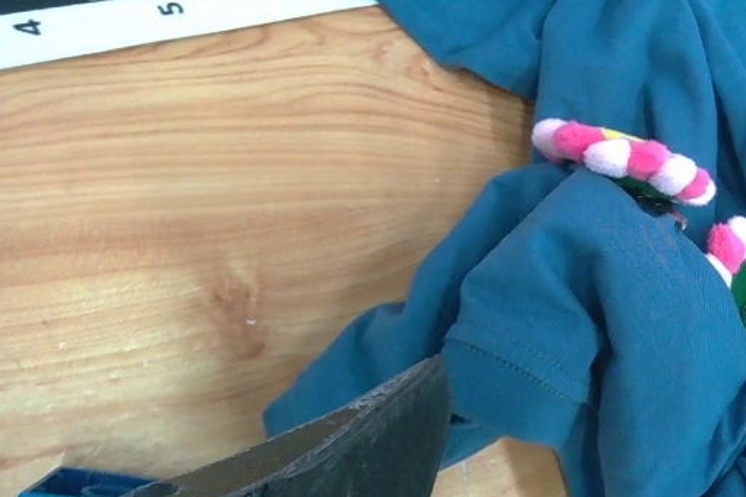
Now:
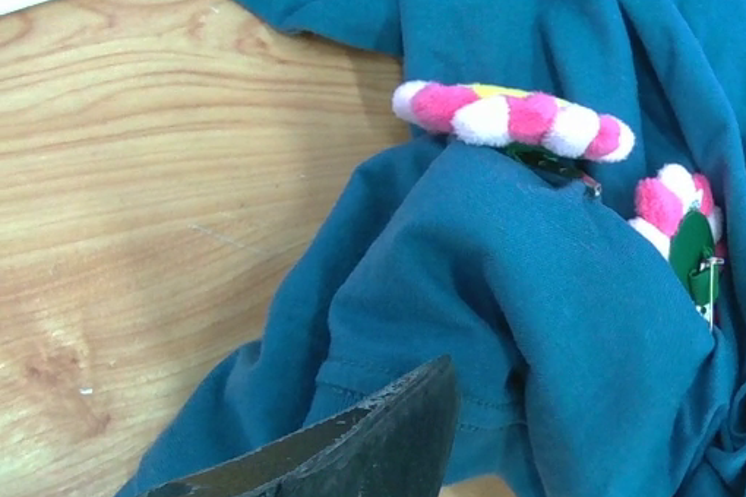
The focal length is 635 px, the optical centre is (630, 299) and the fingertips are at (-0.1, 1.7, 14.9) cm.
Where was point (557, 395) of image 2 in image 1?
[633, 379]
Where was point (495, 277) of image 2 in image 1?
[603, 275]
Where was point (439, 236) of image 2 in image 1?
[566, 236]
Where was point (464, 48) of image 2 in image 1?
[586, 99]
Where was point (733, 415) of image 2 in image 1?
out of view
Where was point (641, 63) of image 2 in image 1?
[722, 133]
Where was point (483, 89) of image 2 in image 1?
[608, 132]
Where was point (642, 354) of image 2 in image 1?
[702, 362]
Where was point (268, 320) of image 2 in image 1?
[412, 285]
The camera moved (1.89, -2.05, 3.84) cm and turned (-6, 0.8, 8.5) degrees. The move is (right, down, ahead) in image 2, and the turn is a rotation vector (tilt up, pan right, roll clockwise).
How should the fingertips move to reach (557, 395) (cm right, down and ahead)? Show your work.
Same point in image 1: (633, 379)
Lens distortion: small
Without the rotation = (633, 379) rotated by (6, -0.8, -8.5) degrees = (631, 312)
Shift in y = 312 - 395 = -83 px
Pixels from centre = 312 - 299 = 13 px
Depth = (focal length * move down - pixels from centre * move ahead) / shift = (635 * (-2.05) - 13 * 3.84) / (-83) = (-1301.75 - 49.92) / (-83) = -1351.67 / (-83) = 16.3 cm
Right of the camera = (x - centre x) * depth / focal length = (557 - 630) * 16.3 / 635 = -1.9 cm
Down from the camera = (y - centre y) * depth / focal length = (395 - 299) * 16.3 / 635 = 2.5 cm
Offset = (right, down, depth) - fingertips = (-1.9, 2.5, 16.3) - (-0.1, 1.7, 14.9) = (-1.8, 0.8, 1.4) cm
Is that point where the fingertips would close? maybe
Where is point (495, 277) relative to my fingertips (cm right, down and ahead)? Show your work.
Same point in image 1: (603, 275)
Lens distortion: small
Without the rotation = (603, 275) rotated by (6, -0.8, -8.5) degrees = (586, 213)
Shift in x = 586 - 495 = 91 px
Pixels from centre = 586 - 630 = -44 px
Depth = (focal length * move right - pixels from centre * move ahead) / shift = (635 * 1.89 - (-44) * 3.84) / 91 = (1200.15 - (-168.96)) / 91 = 1369.11 / 91 = 15.0 cm
Right of the camera = (x - centre x) * depth / focal length = (495 - 630) * 15.0 / 635 = -3.2 cm
Down from the camera = (y - centre y) * depth / focal length = (277 - 299) * 15.0 / 635 = -0.5 cm
Offset = (right, down, depth) - fingertips = (-3.2, -0.5, 15.0) - (-0.1, 1.7, 14.9) = (-3.1, -2.2, 0.1) cm
Is that point where the fingertips would close? no
